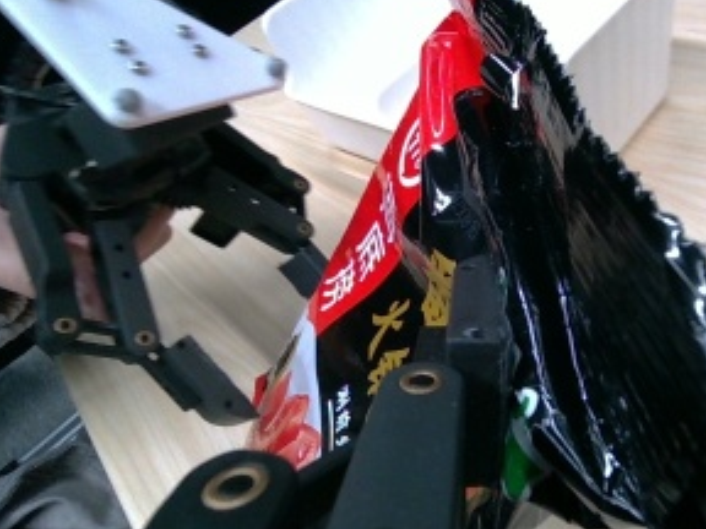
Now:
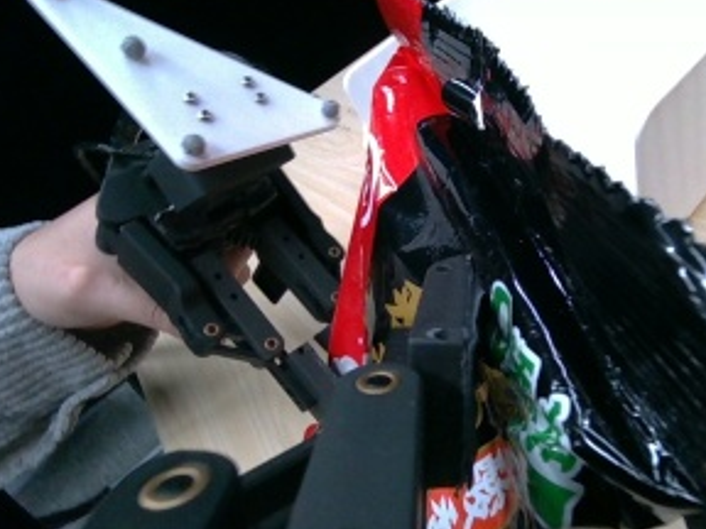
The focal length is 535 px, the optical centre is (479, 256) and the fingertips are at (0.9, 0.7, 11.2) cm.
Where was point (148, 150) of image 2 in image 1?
[59, 97]
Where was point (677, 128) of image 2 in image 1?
[594, 80]
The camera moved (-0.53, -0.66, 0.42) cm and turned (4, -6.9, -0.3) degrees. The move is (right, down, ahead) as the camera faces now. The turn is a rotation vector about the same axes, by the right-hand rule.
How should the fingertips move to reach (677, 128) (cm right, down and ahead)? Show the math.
Match in image 1: (594, 80)
Lens distortion: small
With the camera's turn undone = (594, 80) rotated by (-4, 6.9, 0.3) degrees = (661, 116)
Shift in x = 661 − 677 = -16 px
Pixels from centre = 661 − 479 = 182 px
Depth = (focal length × move right − pixels from centre × move ahead) / shift = (535 × (-0.53) − 182 × 0.42) / (-16) = (-283.55 − 76.44) / (-16) = -359.99 / (-16) = 22.5 cm
Right of the camera = (x − centre x) × depth / focal length = (677 − 479) × 22.5 / 535 = 8.3 cm
Down from the camera = (y − centre y) × depth / focal length = (128 − 256) × 22.5 / 535 = -5.4 cm
Offset = (right, down, depth) − fingertips = (8.3, -5.4, 22.5) − (0.9, 0.7, 11.2) = (7.4, -6.1, 11.3) cm
If I closed now, would that point be between the fingertips? no
